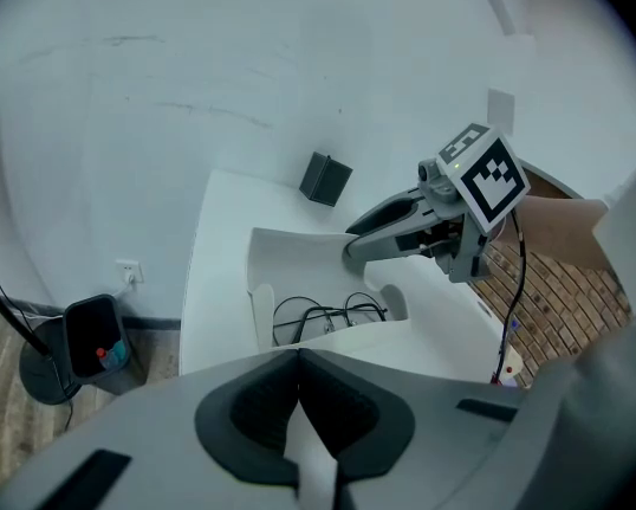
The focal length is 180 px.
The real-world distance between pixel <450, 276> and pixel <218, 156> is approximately 55 cm.
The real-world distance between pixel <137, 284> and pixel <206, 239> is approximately 67 cm.
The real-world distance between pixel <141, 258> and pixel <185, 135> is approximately 44 cm.
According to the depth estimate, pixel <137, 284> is 50 cm from the camera.
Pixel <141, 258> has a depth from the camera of 45 cm.
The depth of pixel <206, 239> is 19 cm.
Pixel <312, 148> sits 48 cm from the camera.
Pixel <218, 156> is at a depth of 39 cm.
